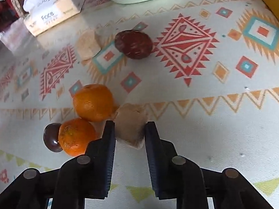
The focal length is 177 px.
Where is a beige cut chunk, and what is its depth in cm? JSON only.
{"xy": [131, 122], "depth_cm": 11.5}
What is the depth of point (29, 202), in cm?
4.8
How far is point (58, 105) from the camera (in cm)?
20.0
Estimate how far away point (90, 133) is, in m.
0.132
